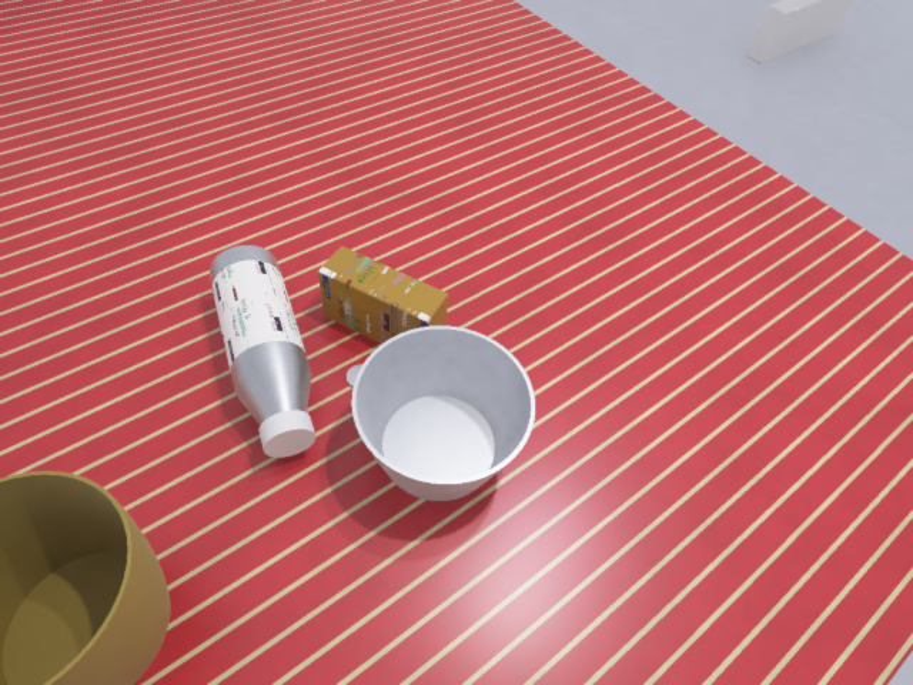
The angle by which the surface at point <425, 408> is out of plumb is 90 degrees.
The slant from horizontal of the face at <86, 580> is 0 degrees.
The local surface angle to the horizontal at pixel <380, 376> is 77 degrees.
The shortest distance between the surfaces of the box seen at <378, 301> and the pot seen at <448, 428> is 1.3 centimeters.
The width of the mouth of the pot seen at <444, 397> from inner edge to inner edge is 9.8 centimeters.
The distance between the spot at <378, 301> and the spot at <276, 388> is 8.6 centimeters.
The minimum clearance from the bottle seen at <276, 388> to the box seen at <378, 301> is 2.2 centimeters.
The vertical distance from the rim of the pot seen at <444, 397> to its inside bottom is 5.6 centimeters.
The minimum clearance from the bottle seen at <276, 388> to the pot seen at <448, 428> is 3.0 centimeters.
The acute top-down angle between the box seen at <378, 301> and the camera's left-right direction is 28 degrees.
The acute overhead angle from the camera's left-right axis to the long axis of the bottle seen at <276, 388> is 68 degrees.
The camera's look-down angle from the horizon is 53 degrees.
